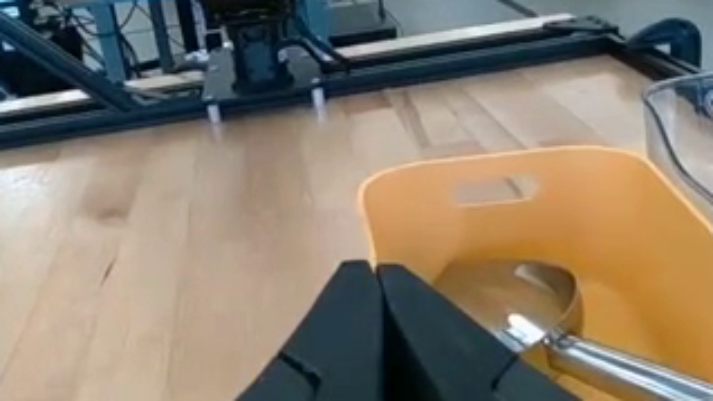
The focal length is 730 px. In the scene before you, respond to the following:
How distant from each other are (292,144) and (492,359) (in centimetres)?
57.9

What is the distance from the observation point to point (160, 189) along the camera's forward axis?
0.593 meters

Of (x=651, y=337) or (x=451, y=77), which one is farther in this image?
(x=451, y=77)

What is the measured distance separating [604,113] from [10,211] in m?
0.504

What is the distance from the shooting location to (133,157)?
662 millimetres

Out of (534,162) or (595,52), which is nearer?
(534,162)

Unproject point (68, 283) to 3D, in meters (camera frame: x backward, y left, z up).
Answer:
(-0.476, 0.192, -0.055)

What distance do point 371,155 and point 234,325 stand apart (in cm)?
23.5

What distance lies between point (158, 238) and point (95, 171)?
16.6 centimetres

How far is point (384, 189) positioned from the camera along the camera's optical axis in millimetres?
385

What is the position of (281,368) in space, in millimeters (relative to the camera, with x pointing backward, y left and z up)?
(-73, 8, -17)

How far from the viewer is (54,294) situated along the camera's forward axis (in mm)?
463

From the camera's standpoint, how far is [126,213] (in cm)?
56.1

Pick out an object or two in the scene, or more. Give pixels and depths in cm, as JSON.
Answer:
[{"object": "steel scoop", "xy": [606, 361], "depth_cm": 31.8}]

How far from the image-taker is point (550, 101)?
0.671m

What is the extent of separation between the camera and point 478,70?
2.498ft

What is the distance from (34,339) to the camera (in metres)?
0.421

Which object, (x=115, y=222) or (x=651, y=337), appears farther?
(x=115, y=222)
